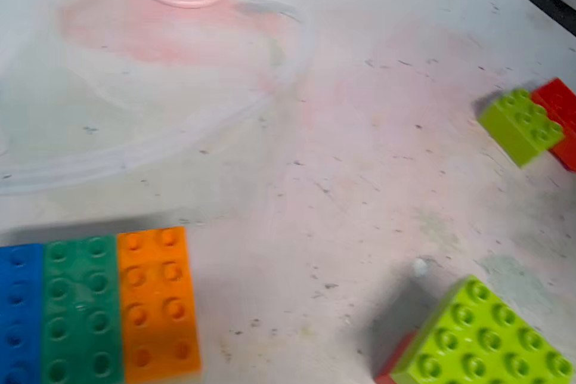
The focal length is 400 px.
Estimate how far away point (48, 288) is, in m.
0.171
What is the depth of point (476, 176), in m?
0.286
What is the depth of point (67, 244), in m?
0.182
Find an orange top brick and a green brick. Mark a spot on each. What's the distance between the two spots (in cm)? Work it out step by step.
Orange top brick: at (159, 319), depth ≈ 17.5 cm
Green brick: at (481, 371), depth ≈ 18.7 cm
Gap in the image plane ≈ 14.9 cm
Depth gap = 18.7 - 17.5 = 1.2 cm
Distance = √(gap in the image plane² + depth gap²) = √(14.9² + 1.2²) = 14.9 cm
